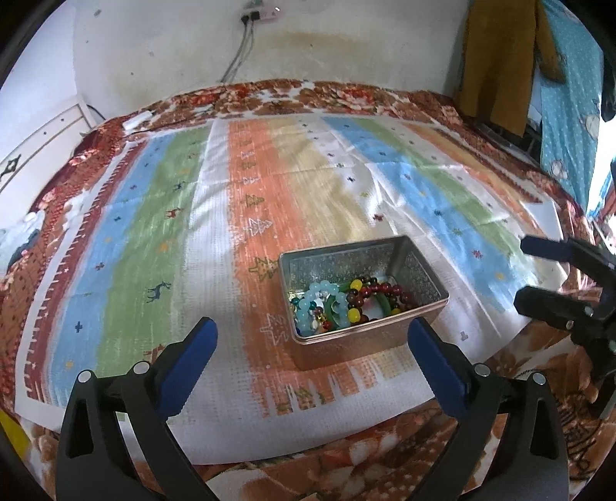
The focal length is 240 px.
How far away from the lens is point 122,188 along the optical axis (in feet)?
1.32

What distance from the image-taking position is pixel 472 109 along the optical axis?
85.0 centimetres

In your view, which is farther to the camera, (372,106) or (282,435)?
(372,106)

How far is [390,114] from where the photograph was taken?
34.75 inches

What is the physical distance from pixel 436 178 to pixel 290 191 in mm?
355

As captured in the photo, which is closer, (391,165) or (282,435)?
(282,435)

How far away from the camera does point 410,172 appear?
19.36 inches

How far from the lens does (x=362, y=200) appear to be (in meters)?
0.40

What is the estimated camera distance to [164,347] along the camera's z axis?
0.651 feet

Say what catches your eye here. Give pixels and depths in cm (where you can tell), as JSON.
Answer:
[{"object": "floral blanket", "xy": [346, 462]}, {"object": "striped cloth", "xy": [153, 231], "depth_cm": 31.5}, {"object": "open metal tin", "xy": [420, 266], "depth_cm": 22.0}]

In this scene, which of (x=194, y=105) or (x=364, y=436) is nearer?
(x=364, y=436)

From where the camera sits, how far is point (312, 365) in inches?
7.74

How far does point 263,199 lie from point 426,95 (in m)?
1.19

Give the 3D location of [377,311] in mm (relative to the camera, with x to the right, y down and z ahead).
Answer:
(71, 63, 249)

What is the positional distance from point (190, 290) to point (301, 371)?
15.6cm

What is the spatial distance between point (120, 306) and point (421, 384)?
355mm

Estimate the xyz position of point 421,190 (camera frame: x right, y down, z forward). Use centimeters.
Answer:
(23.0, -13.5, 44.6)

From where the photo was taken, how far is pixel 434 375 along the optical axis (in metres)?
0.08
